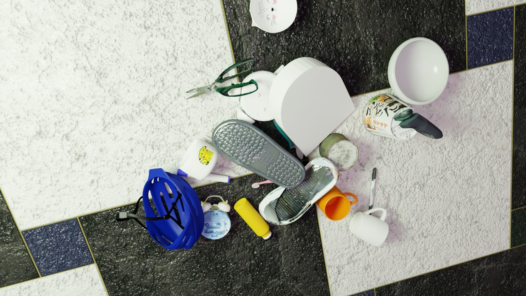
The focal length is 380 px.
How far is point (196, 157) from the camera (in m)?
0.944
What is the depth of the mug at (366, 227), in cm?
112.9
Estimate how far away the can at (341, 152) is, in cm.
104.5
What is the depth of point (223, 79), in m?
0.941
